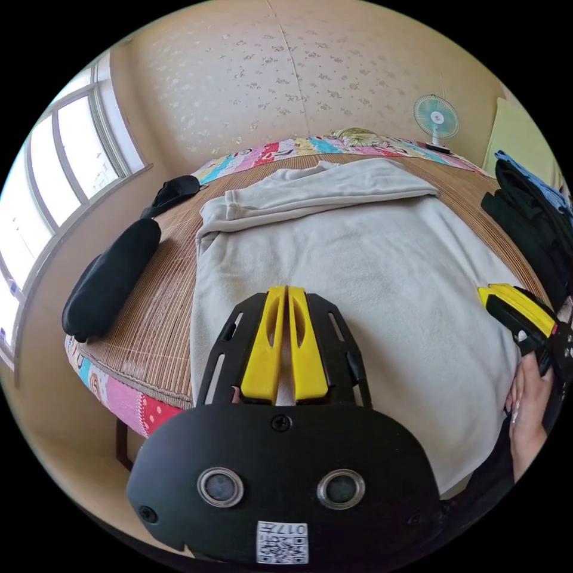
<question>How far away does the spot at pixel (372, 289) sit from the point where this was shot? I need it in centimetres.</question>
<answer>18.1</answer>
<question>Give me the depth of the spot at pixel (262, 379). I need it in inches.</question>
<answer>2.6</answer>
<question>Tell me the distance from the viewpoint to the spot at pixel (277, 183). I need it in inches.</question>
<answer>15.9</answer>
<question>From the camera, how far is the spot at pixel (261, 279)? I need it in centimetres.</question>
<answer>22.3</answer>
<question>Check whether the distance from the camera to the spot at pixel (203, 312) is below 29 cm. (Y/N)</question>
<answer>Y</answer>
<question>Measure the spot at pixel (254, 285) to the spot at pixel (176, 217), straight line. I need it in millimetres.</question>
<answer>569</answer>
